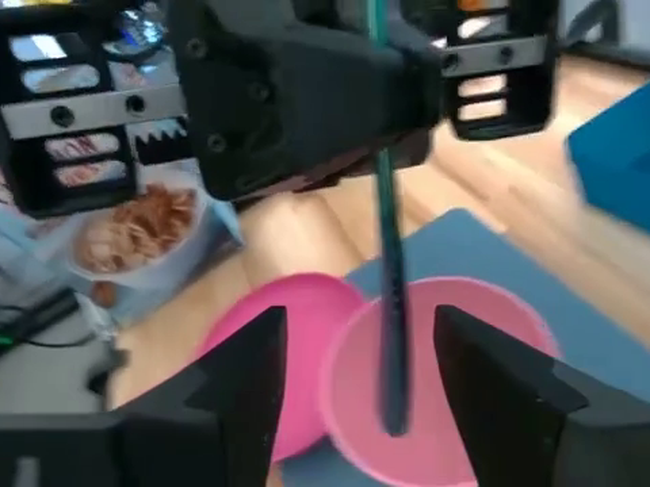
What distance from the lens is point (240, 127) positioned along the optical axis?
0.120 m

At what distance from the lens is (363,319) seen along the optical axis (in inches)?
13.06

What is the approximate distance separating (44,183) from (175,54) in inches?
2.49

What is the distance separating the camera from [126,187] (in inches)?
5.56

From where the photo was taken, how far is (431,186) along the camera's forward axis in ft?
1.721

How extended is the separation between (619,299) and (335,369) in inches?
8.91

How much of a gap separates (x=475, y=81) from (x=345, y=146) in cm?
10.3

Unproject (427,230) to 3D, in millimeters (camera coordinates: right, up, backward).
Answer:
(109, 14, -470)

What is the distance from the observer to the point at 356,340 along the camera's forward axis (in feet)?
1.083

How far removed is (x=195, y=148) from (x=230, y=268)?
466 mm

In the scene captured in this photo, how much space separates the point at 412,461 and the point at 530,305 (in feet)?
0.532

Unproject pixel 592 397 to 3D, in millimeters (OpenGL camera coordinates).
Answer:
(38, -22, -62)

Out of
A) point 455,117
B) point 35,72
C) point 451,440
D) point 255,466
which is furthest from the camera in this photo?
point 451,440

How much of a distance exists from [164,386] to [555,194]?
1.490 ft

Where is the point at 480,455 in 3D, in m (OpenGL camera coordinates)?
(0.029, -0.040, -0.083)

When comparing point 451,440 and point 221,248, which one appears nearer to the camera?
point 451,440

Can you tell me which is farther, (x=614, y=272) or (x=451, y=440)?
(x=614, y=272)

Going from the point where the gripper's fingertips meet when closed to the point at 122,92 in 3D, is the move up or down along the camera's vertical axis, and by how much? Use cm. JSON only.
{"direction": "up", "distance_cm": 6.4}

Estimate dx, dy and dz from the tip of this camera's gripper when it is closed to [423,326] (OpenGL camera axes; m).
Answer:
(0.066, -0.046, -0.234)

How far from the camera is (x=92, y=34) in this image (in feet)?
0.418

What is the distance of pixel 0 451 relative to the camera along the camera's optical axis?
35 mm

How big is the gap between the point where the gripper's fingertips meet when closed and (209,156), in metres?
0.063

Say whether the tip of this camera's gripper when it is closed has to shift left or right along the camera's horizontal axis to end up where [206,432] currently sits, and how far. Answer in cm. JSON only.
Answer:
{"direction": "left", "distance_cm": 2.5}

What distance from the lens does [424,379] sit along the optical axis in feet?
1.108

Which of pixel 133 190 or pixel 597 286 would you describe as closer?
pixel 133 190

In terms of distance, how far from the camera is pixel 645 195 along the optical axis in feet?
1.099

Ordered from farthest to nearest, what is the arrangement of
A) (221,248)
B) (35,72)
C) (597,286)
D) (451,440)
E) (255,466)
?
1. (221,248)
2. (597,286)
3. (451,440)
4. (35,72)
5. (255,466)
